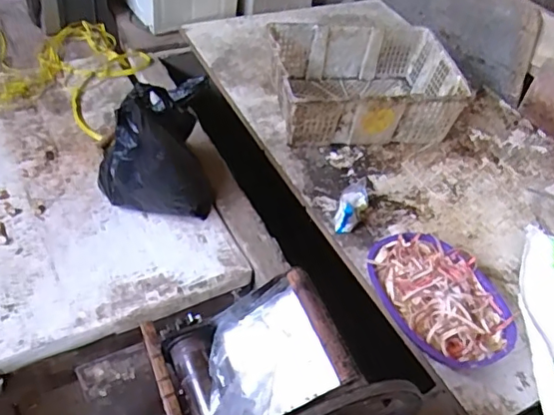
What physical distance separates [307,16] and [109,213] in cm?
108.5

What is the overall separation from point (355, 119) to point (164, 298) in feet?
2.110

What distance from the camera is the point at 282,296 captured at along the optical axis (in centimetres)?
78.7

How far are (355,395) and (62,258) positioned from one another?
2.480ft

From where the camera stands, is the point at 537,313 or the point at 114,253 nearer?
the point at 537,313

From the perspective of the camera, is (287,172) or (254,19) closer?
(287,172)

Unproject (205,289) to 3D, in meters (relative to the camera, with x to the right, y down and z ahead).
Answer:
(-0.143, 0.164, 1.121)

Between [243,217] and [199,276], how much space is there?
0.660 feet

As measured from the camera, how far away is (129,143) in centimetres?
113.7

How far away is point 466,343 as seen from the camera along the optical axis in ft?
3.222

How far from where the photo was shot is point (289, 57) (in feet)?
5.196

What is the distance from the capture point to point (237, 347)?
729 millimetres

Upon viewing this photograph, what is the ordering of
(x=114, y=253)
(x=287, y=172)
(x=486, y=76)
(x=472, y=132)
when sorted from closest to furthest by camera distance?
1. (x=114, y=253)
2. (x=287, y=172)
3. (x=472, y=132)
4. (x=486, y=76)

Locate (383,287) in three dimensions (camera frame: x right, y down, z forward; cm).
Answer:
(20.3, 15.3, 107.0)

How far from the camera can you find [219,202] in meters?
1.287

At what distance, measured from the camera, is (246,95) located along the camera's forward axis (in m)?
1.555

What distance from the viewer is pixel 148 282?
110.8 centimetres

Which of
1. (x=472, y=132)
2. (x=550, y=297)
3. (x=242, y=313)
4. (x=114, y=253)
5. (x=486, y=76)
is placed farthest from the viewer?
(x=486, y=76)

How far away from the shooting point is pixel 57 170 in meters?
1.299

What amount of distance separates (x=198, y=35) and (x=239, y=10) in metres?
0.179

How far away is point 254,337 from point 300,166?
69.3 cm

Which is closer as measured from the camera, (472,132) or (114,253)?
(114,253)

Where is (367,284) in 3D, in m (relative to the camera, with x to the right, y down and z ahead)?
(0.188, 0.160, 1.161)
